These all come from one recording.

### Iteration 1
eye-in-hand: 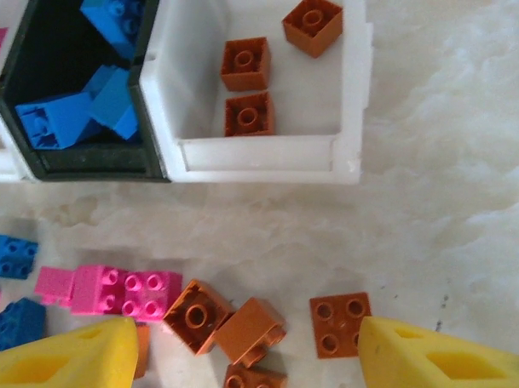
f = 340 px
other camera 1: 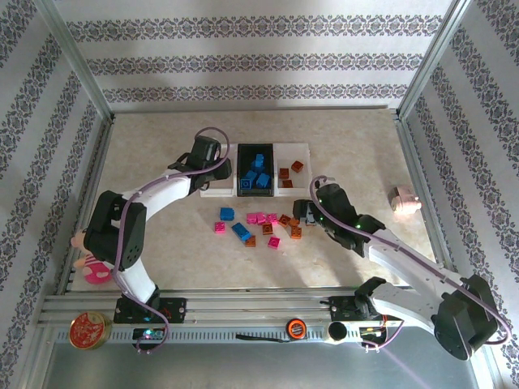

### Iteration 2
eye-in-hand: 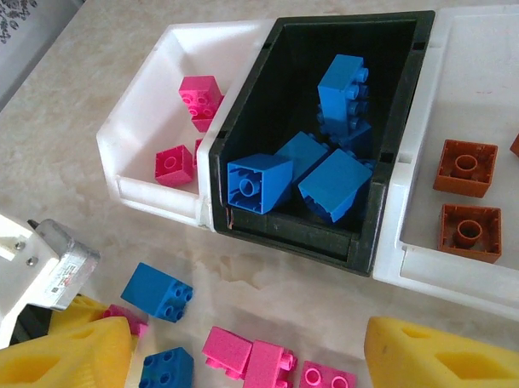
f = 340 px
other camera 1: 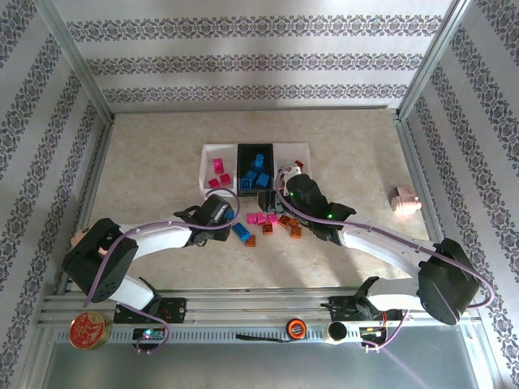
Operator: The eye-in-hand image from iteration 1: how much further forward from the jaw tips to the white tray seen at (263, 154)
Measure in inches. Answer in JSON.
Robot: {"answer_in": 4.8}

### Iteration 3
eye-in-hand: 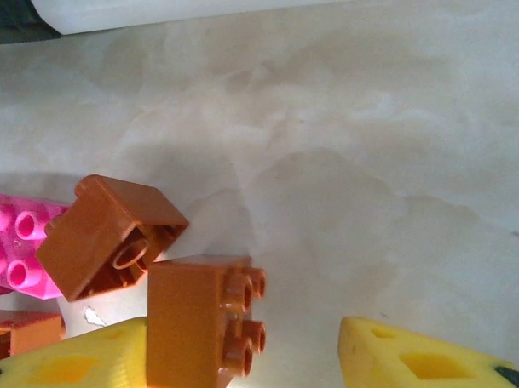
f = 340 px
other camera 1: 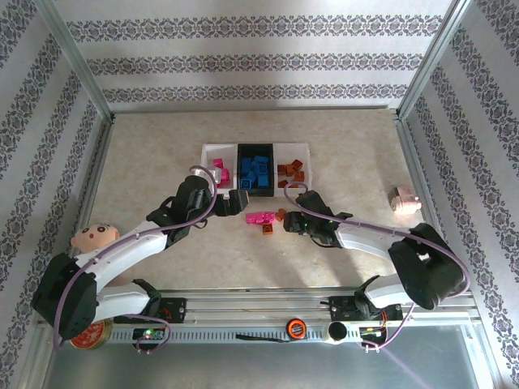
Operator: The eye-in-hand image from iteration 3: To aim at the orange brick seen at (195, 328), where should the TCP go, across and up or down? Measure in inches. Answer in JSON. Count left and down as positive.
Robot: {"left_in": 0.5, "down_in": -0.5}
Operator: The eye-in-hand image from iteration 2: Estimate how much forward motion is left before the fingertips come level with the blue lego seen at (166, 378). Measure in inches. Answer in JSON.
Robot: {"answer_in": 3.4}
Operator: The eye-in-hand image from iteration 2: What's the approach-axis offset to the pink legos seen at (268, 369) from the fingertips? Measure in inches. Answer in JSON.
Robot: {"answer_in": 2.9}
